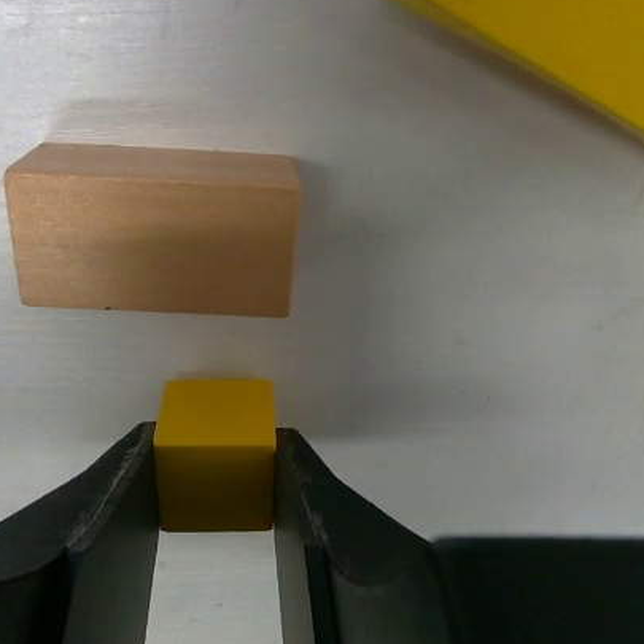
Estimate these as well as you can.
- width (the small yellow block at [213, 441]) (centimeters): 2.4
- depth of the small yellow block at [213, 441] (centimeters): 12.7
